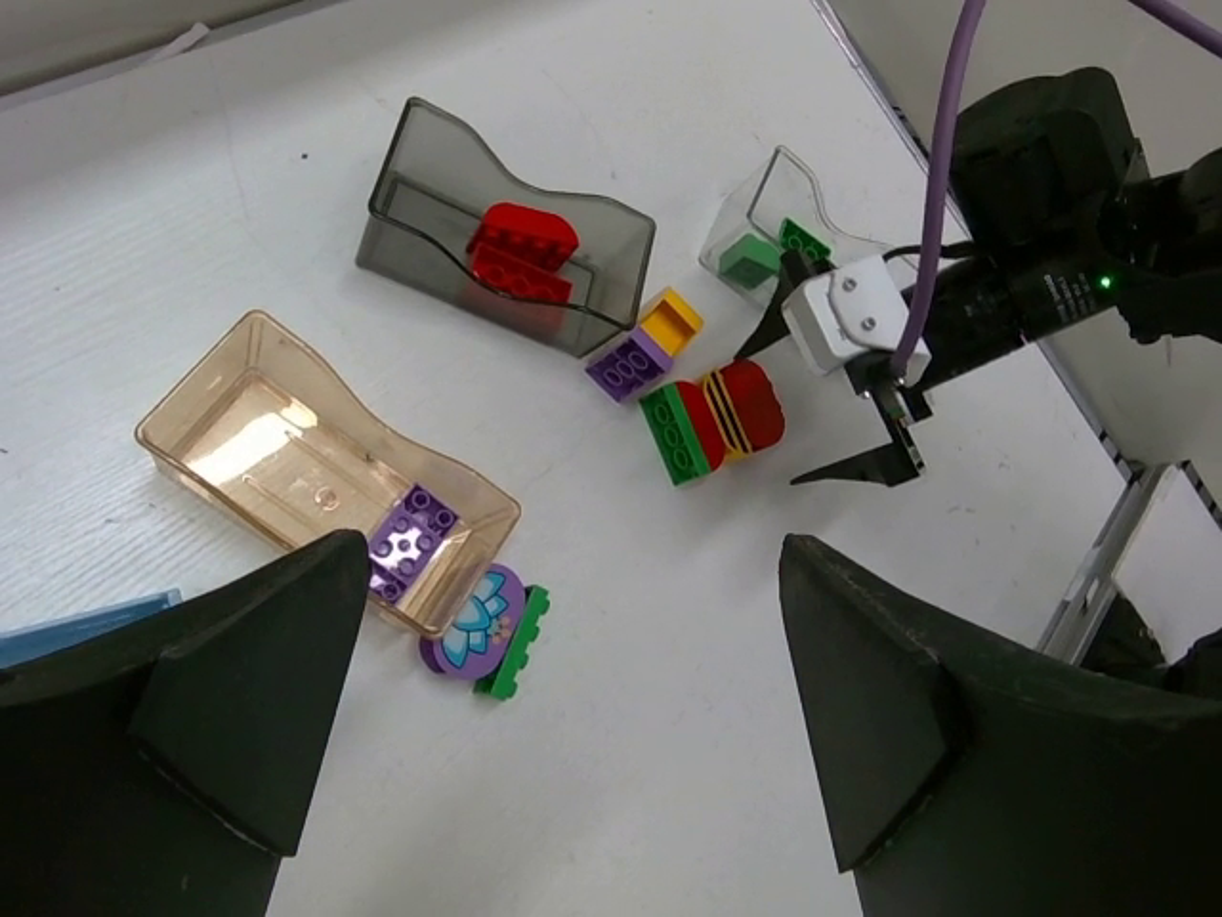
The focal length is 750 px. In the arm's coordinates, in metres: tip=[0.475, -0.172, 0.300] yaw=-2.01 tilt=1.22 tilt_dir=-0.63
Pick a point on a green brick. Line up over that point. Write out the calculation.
Green brick: pixel (749, 262)
Going straight down, the gripper lands at: (344, 637)
Offset right in the picture: about 0.251 m
Offset up in the picture: about 0.272 m
Picture right, in the arm's axes = (cos(yaw), sin(yaw)) = (cos(-2.01), sin(-2.01)) = (-0.425, -0.905)
Picture up, in the arm's axes = (-sin(yaw), cos(yaw)) = (0.905, -0.425)
Move = offset right * picture right + offset up * picture up = 0.251 * (-0.425, -0.905) + 0.272 * (0.905, -0.425) = (0.139, -0.343) m
Goal = tip + move = (0.475, -0.172) + (0.139, -0.343) = (0.614, -0.515) m
Distance to move = sqrt(0.139^2 + (-0.343)^2) = 0.370 m
Lined up already (within 0.02 m)? 0.370 >= 0.02, so no
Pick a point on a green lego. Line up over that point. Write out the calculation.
Green lego: pixel (499, 686)
Going straight down, the gripper lands at: (344, 637)
Offset right in the picture: about 0.077 m
Offset up in the picture: about -0.025 m
Picture right, in the arm's axes = (cos(yaw), sin(yaw)) = (cos(-2.01), sin(-2.01)) = (-0.425, -0.905)
Picture up, in the arm's axes = (-sin(yaw), cos(yaw)) = (0.905, -0.425)
Move = offset right * picture right + offset up * picture up = 0.077 * (-0.425, -0.905) + (-0.025) * (0.905, -0.425) = (-0.055, -0.059) m
Goal = tip + move = (0.475, -0.172) + (-0.055, -0.059) = (0.420, -0.231) m
Distance to move = sqrt((-0.055)^2 + (-0.059)^2) = 0.081 m
Lined up already (within 0.02 m)? 0.081 >= 0.02, so no
